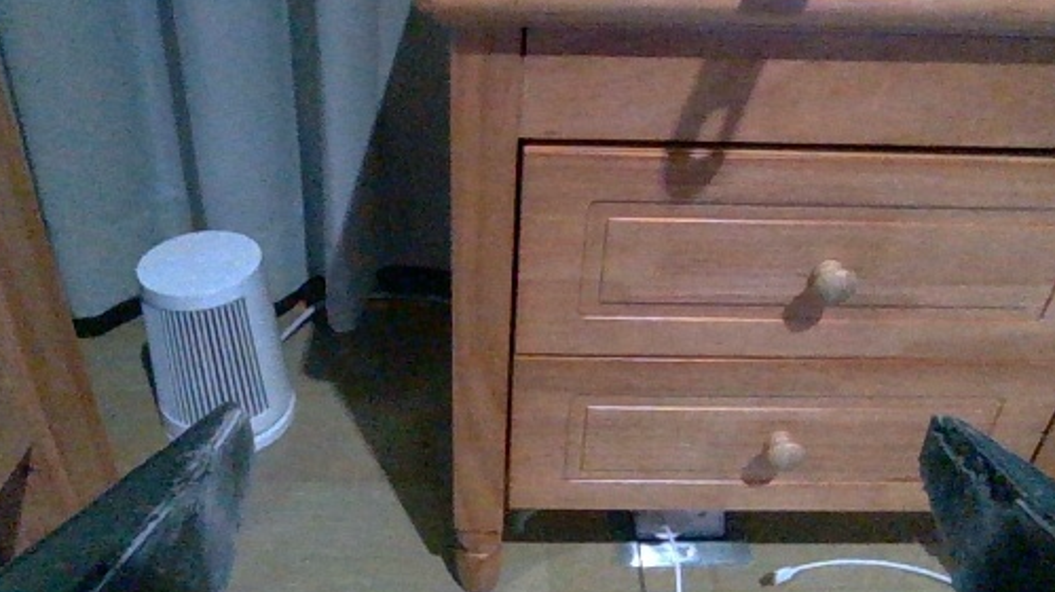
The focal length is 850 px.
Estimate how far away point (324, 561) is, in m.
0.730
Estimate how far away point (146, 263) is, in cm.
75.3
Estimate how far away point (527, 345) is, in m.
0.535
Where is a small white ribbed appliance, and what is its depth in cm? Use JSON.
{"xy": [218, 339], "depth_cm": 75.7}
